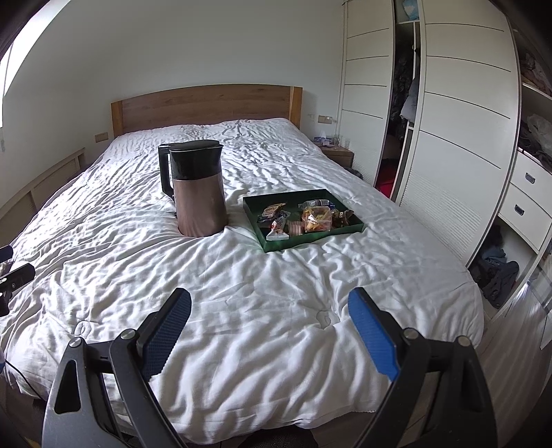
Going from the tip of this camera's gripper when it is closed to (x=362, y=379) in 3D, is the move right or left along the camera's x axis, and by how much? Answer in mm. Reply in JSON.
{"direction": "right", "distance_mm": 140}

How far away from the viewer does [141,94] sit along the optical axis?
1403mm

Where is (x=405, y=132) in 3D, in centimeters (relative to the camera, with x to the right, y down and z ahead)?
(106.3, -77.5, 128.9)

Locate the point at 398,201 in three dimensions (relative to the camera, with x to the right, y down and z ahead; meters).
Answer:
(1.007, -0.232, 1.429)

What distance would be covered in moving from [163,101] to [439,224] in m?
2.39

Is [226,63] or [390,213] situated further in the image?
[226,63]

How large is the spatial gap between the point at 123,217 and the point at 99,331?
0.39m

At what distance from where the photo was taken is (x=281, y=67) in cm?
158.8

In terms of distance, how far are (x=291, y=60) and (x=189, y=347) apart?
225.9 cm

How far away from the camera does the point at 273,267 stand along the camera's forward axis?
0.43 metres

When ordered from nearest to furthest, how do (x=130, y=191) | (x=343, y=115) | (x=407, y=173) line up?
(x=130, y=191)
(x=407, y=173)
(x=343, y=115)

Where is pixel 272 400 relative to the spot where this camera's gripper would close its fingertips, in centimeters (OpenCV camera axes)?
(0.3, 18.9, 8.5)

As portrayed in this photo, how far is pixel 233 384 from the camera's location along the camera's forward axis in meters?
0.23

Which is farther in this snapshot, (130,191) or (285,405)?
(130,191)

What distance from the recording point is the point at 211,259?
442 mm

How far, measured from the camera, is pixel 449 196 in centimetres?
95.4

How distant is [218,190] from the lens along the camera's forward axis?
0.52m

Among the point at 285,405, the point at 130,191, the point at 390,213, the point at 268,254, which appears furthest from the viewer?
the point at 130,191

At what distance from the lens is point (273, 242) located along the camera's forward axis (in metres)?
0.48

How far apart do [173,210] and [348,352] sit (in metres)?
0.60

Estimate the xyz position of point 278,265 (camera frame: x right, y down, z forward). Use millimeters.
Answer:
(19, 72, 436)

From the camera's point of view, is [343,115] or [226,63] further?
[343,115]

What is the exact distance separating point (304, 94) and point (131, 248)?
2078 millimetres

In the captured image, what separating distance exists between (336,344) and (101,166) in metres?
1.50

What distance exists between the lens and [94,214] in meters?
0.56

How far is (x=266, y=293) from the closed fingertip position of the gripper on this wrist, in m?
0.25

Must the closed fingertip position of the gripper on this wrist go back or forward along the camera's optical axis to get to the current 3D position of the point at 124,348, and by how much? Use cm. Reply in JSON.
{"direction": "back", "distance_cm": 7.0}
